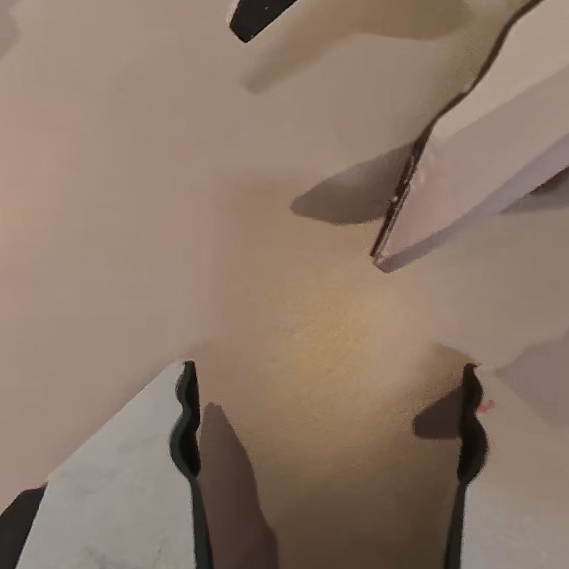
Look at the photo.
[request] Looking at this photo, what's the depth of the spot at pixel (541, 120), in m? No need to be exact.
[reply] 0.10
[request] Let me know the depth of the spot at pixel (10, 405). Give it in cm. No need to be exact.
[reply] 18
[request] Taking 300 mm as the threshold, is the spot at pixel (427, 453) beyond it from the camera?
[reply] No.
